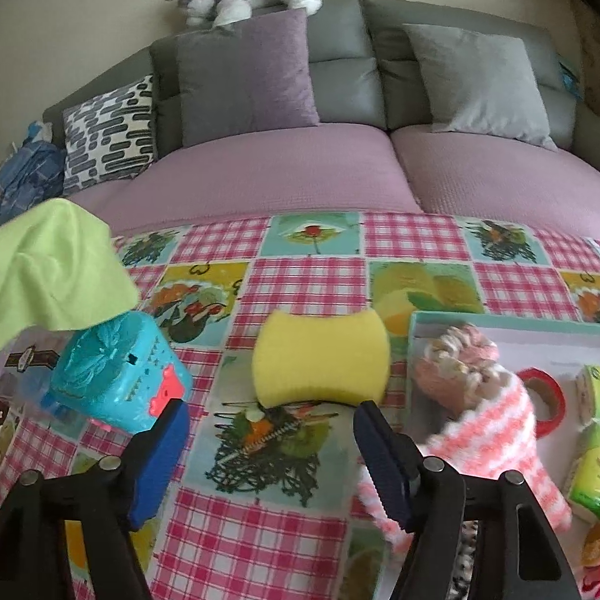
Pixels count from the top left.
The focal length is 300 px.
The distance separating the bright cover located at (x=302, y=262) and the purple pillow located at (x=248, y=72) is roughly 65.5cm.
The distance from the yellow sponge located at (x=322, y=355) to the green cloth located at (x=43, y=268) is 18.6cm.
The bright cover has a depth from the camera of 31.8cm.
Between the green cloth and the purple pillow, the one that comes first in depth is the green cloth.
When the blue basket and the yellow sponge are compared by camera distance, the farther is the yellow sponge.
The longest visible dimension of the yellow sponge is 9.9cm.
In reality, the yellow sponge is 6.4cm wide.
